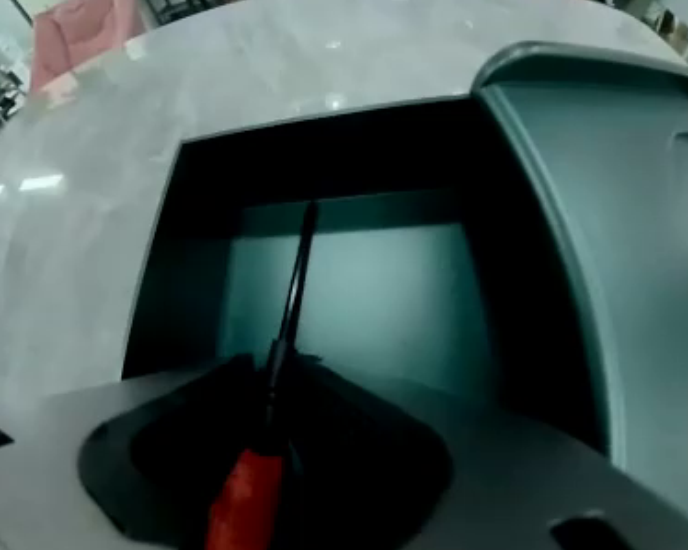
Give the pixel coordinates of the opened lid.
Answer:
(642,275)

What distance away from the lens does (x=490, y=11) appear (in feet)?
0.668

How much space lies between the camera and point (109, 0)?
0.506m

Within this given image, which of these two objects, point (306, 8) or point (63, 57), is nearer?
point (306, 8)

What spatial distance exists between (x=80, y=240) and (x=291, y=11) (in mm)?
326

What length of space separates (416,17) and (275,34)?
145 mm

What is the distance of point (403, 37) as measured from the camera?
192 mm

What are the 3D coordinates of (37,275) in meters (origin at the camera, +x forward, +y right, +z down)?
(0.143, -0.245, 0.014)

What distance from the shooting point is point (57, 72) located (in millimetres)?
620

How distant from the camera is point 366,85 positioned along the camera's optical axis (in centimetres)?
17.5

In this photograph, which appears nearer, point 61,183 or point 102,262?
point 102,262

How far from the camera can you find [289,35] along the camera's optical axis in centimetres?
20.7

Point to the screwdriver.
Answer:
[247,512]

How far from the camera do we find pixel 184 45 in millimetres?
228

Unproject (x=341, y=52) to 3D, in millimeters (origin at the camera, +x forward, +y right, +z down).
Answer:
(191, 7, -185)

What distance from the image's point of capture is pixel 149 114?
18.8 centimetres

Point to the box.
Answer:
(155, 275)

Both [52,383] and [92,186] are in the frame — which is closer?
[52,383]

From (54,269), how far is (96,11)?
4.479 feet

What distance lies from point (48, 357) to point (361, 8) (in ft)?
1.390
